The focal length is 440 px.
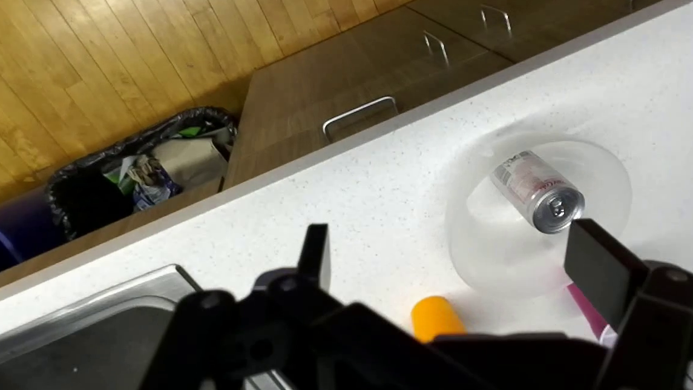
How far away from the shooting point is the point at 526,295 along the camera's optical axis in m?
0.511

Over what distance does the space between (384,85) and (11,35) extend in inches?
41.13

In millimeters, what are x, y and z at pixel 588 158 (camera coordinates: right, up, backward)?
(242, 36, -431)

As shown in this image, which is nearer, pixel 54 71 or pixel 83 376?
pixel 83 376

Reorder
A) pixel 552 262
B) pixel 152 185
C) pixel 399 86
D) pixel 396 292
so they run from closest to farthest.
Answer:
pixel 552 262
pixel 396 292
pixel 399 86
pixel 152 185

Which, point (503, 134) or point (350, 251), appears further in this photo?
point (350, 251)

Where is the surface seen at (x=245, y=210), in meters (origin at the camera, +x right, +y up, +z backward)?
(-0.114, -0.017, -0.505)

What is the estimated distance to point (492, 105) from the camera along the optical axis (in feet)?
1.559

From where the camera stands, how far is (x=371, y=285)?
581 millimetres

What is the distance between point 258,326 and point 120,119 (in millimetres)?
1361

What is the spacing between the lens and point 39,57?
1187 mm

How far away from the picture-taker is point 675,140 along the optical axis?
1.723 feet

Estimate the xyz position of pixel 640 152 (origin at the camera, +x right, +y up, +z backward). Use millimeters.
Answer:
(362, 52, -528)

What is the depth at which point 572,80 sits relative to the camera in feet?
1.549

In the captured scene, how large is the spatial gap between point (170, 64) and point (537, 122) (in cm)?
105.2

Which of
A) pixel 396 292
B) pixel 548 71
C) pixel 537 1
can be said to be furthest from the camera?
pixel 537 1

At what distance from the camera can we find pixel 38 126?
1273 millimetres

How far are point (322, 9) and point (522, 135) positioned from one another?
2.938ft

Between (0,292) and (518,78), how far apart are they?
0.639 metres

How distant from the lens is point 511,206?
0.544 m

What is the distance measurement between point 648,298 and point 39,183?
1.595 m

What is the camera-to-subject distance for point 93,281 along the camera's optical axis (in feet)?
1.731

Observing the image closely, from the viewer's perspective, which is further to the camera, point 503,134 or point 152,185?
point 152,185
